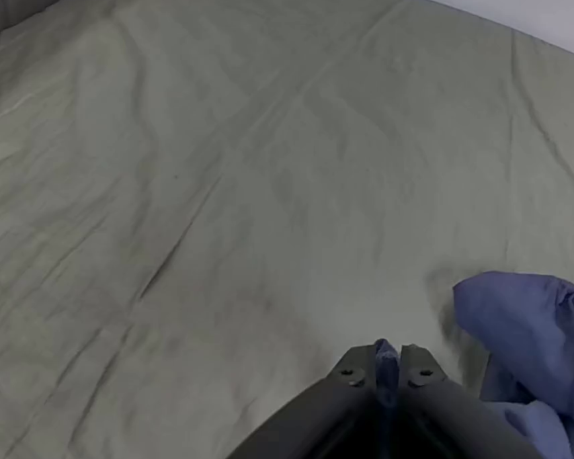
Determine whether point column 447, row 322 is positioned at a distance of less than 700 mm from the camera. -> Yes
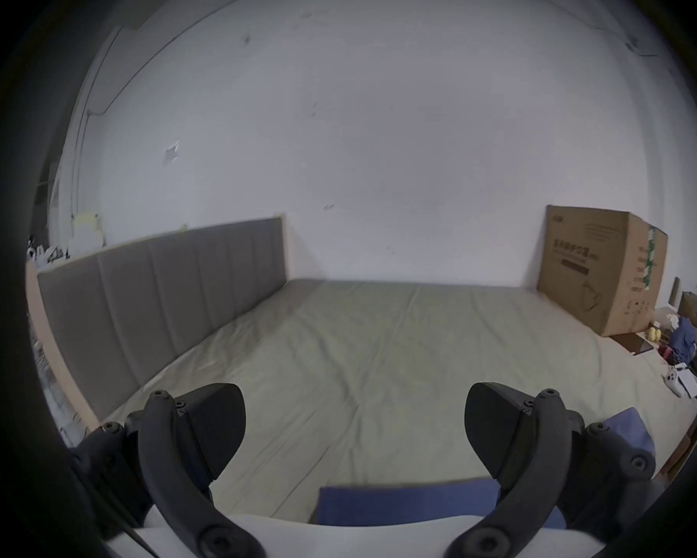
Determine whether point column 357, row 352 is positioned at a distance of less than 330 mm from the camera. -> No
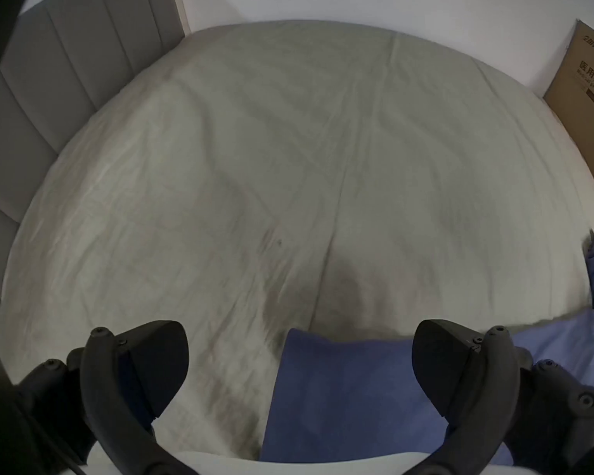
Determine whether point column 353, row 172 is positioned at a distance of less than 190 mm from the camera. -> No
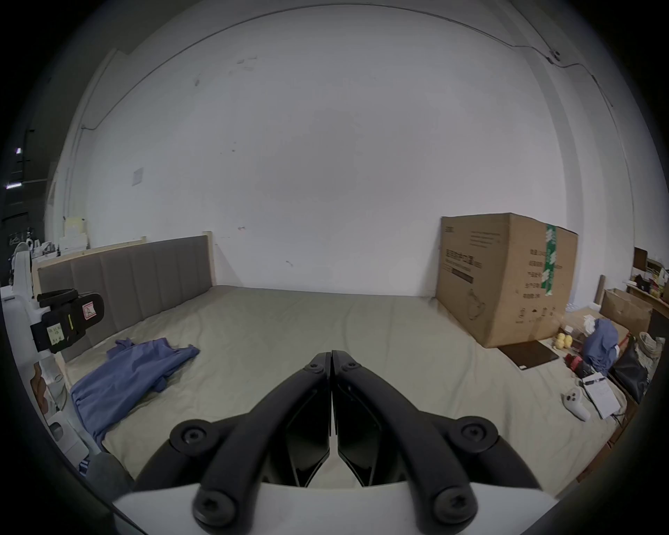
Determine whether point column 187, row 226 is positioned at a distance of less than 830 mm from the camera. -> No
